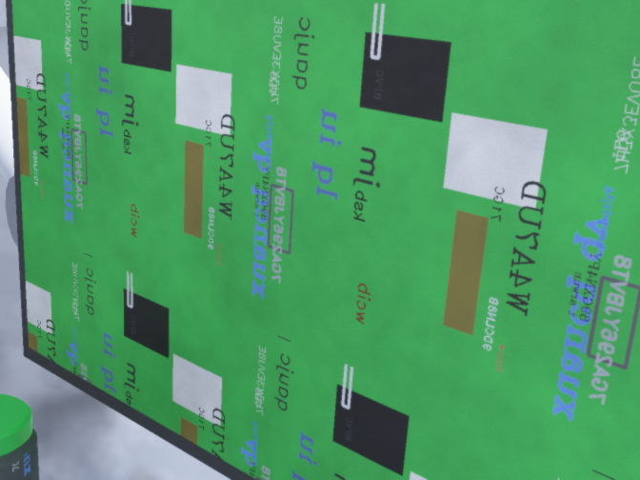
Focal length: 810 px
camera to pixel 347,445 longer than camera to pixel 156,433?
No
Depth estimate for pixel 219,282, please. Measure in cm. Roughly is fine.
47 cm.
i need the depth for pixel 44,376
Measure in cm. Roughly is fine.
The depth is 77 cm.
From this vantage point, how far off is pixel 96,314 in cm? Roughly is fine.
Looks like 56 cm.
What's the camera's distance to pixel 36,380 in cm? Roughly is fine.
Depth: 76 cm.
